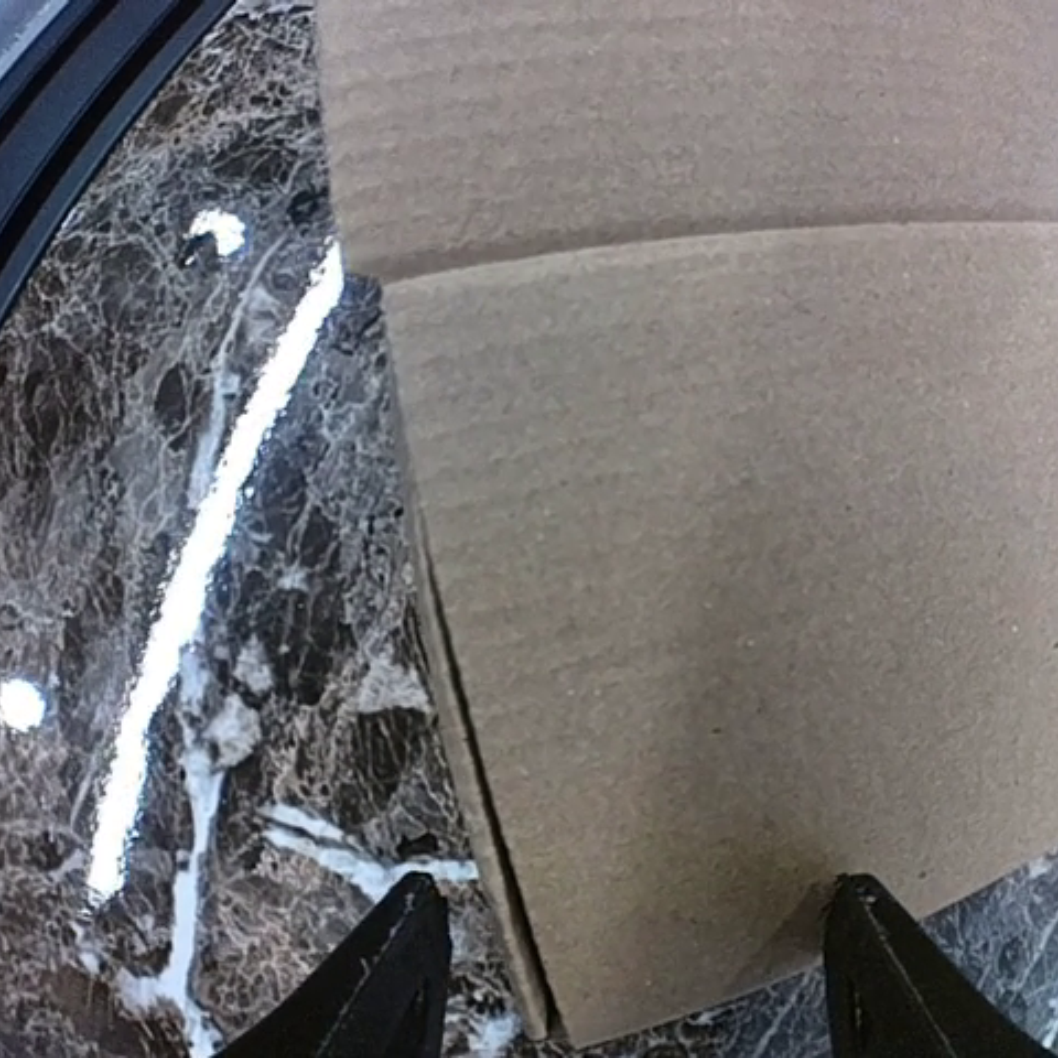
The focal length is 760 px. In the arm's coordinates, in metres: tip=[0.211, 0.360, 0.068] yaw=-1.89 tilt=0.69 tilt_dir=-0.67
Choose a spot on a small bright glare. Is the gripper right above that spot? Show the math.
Small bright glare: at (20, 699)
Going straight down, the gripper lands at: (641, 914)
Offset right in the image ≈ -0.122 m
Offset up in the image ≈ 0.022 m
Image right, in the arm's axes = (cos(yaw), sin(yaw)) = (cos(-1.89), sin(-1.89)) = (-0.314, -0.949)
Image up, in the arm's axes = (-sin(yaw), cos(yaw)) = (0.949, -0.314)
Move = offset right × image right + offset up × image up = -0.122 × (-0.314, -0.949) + 0.022 × (0.949, -0.314) = (0.059, 0.109) m
Goal = tip + move = (0.211, 0.360) + (0.059, 0.109) = (0.270, 0.469) m
Length of the move = √(0.059² + 0.109²) = 0.124 m
Lined up (within 0.02 m)? 0.124 ≥ 0.02, so no
